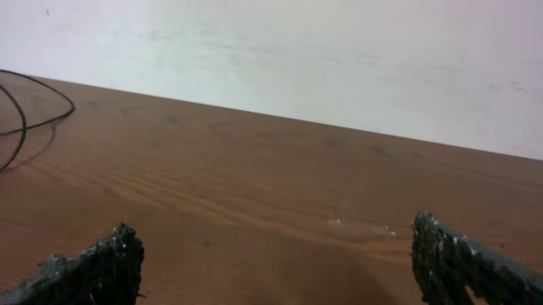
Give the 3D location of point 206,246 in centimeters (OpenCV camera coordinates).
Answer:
(-6.9, 10.6, 30.7)

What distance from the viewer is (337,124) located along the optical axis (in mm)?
608

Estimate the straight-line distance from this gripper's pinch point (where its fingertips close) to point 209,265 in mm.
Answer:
218

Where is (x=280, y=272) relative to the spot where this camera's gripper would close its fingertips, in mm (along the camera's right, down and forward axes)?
(12, 91, 191)

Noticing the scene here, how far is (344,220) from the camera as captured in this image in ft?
1.176

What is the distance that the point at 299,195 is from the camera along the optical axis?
0.396m

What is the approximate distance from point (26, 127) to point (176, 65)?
1.006 ft

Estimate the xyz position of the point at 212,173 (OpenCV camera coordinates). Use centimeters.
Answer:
(-8.7, 3.4, 42.5)

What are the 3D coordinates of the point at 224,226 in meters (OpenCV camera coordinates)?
(-0.054, 0.092, 0.334)

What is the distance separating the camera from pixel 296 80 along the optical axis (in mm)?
583

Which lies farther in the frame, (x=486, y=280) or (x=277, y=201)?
(x=277, y=201)

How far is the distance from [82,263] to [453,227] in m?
0.418

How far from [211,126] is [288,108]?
6.96 inches

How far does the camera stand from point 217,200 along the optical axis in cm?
37.4

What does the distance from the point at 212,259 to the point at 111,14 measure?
1.987 ft

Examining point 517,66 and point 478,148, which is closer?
point 517,66

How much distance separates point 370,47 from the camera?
523 mm

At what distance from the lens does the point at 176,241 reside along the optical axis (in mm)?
309

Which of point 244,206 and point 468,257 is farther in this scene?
point 244,206

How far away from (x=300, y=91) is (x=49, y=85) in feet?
2.081

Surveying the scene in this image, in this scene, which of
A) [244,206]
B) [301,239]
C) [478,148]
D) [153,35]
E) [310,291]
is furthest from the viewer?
[153,35]

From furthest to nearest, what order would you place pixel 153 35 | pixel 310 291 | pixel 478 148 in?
pixel 153 35 → pixel 478 148 → pixel 310 291

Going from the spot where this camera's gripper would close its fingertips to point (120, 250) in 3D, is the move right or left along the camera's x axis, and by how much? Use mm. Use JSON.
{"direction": "left", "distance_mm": 48}

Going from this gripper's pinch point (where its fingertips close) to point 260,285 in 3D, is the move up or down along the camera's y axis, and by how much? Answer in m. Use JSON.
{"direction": "down", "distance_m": 0.098}

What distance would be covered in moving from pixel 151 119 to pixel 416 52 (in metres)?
0.534

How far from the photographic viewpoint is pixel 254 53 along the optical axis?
579mm

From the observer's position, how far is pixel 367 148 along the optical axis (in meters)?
0.532
